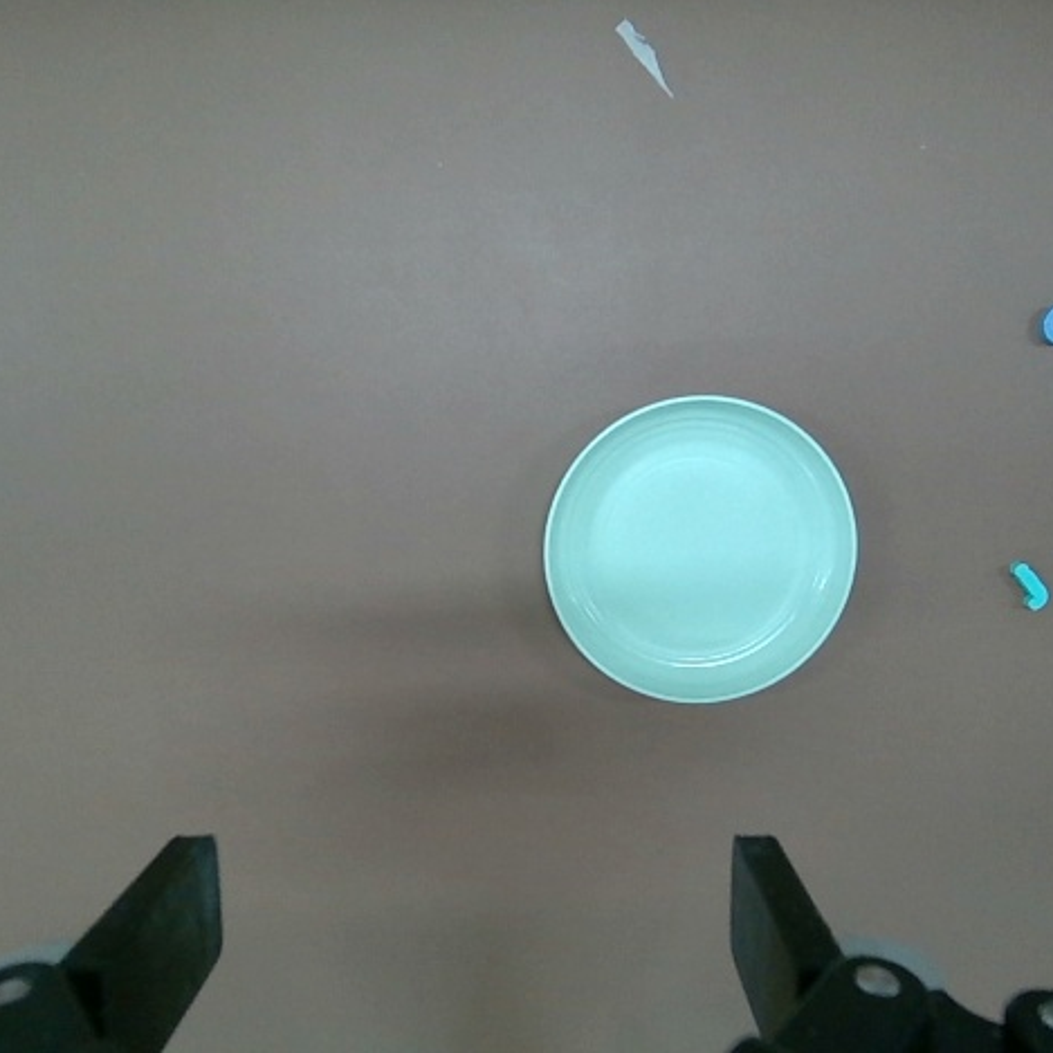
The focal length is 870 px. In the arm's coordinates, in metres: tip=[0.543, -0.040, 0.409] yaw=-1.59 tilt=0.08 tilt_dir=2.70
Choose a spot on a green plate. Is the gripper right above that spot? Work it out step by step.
Green plate: pixel (701, 546)
Spot straight below the gripper: (537, 515)
Offset right in the image ≈ 0.106 m
Offset up in the image ≈ -0.022 m
Image right, in the arm's axes = (cos(yaw), sin(yaw)) = (cos(-1.59), sin(-1.59)) = (-0.019, -1.000)
Image up, in the arm's axes = (-sin(yaw), cos(yaw)) = (1.000, -0.019)
Move = offset right × image right + offset up × image up = 0.106 × (-0.019, -1.000) + (-0.022) × (1.000, -0.019) = (-0.024, -0.106) m
New position = tip + move = (0.543, -0.040) + (-0.024, -0.106) = (0.519, -0.146) m
Length of the move = √((-0.024)² + (-0.106)²) = 0.109 m
Lined up (within 0.02 m)? 0.109 ≥ 0.02, so no
